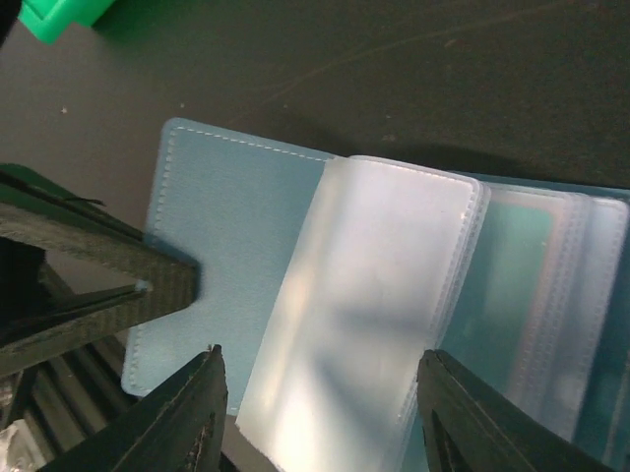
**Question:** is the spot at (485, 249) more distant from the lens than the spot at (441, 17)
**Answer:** No

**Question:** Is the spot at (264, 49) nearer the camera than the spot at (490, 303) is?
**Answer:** No

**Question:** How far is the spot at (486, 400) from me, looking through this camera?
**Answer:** Approximately 6.5 cm

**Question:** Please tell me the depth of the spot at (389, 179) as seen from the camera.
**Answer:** Approximately 11.3 cm

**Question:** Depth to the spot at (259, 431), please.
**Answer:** Approximately 13.0 cm

